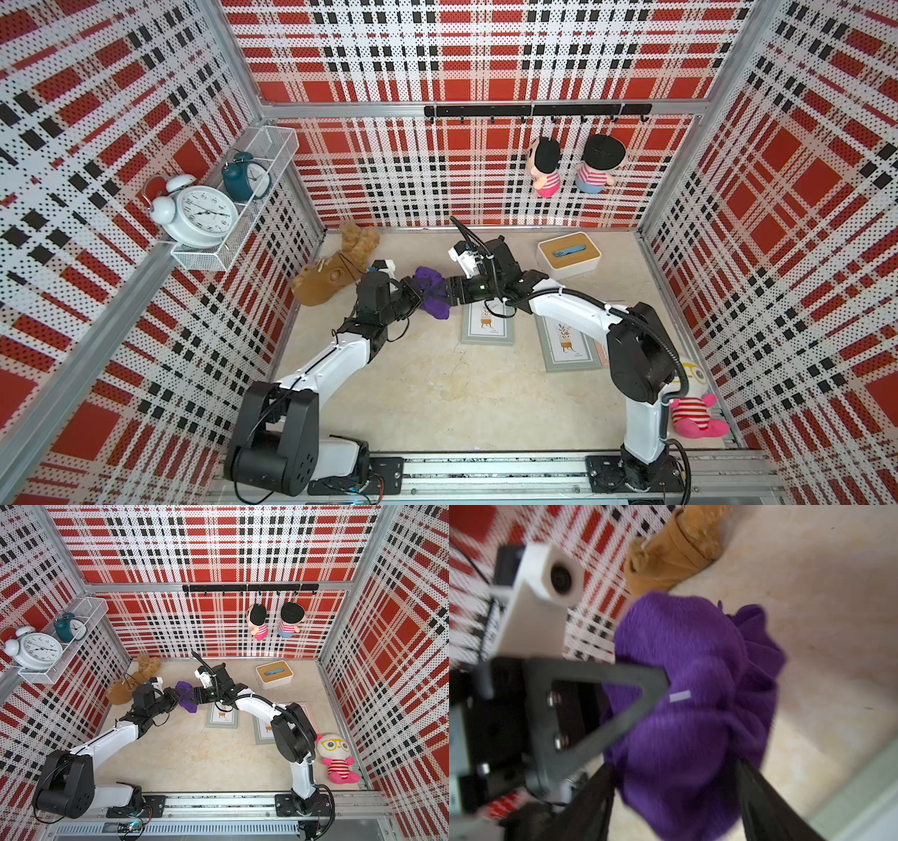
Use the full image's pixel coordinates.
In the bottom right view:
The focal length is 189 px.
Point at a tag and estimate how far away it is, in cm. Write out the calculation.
Position in the image: (679, 696)
Edge pixels: (669, 698), (691, 694)
Size in the image = √((691 − 669)² + (698 − 694)²) = 22 px
True size ≈ 1.1 cm
Distance = focal length × true size ÷ size in the image = 189 × 1.1 ÷ 22 = 9.5 cm
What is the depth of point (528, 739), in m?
0.103
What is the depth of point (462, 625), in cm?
40.0
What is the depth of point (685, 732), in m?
0.083
